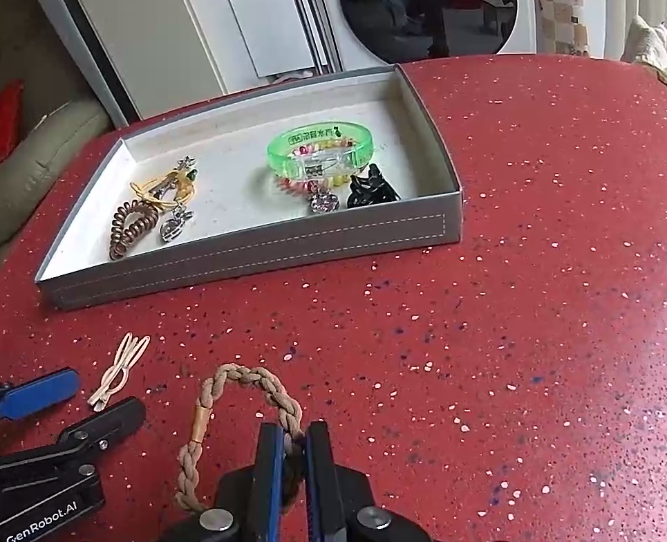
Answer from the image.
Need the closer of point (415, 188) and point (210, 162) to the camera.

point (415, 188)

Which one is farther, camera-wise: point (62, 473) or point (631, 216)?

point (631, 216)

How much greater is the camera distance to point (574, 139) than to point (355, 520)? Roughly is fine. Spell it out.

twenty-two centimetres

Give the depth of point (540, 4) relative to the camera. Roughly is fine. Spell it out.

ninety-six centimetres

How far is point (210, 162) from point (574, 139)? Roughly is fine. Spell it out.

thirty-one centimetres

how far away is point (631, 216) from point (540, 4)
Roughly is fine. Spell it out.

one hundred fourteen centimetres

